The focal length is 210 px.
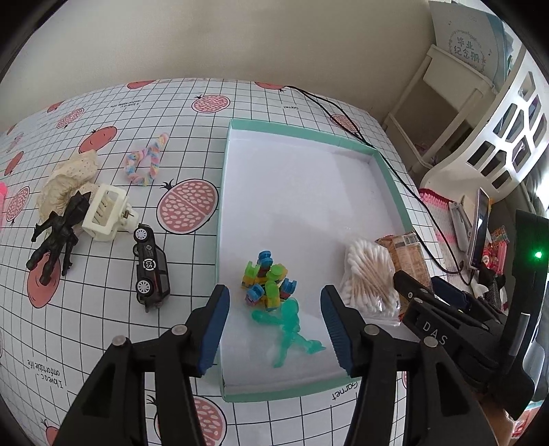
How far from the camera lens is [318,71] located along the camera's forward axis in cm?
38.8

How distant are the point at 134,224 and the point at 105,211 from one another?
34 millimetres

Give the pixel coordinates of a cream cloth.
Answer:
[69, 178]

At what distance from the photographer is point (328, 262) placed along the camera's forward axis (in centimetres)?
20.8

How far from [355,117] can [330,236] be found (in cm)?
33.6

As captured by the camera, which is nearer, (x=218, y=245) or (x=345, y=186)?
(x=218, y=245)

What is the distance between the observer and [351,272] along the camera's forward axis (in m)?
0.182

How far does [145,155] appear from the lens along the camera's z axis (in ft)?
0.701

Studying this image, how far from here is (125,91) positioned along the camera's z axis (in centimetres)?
27.8

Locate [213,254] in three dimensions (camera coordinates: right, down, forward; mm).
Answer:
(-55, 17, 186)

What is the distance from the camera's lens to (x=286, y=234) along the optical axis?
0.211 m

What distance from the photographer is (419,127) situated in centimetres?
46.8

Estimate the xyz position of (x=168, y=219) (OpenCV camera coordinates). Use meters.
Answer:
(-0.104, -0.017, 0.190)

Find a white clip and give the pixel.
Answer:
[104, 213]

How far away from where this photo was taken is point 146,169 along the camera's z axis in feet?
0.686

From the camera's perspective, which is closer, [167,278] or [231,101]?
[167,278]

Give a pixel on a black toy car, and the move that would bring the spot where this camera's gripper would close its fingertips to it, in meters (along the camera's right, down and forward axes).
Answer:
[150, 267], offset (-0.092, -0.011, 0.008)

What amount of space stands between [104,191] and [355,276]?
25.4 centimetres

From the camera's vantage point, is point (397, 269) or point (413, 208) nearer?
point (397, 269)

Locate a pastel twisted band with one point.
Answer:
[145, 161]

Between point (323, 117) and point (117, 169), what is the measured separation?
0.357 meters
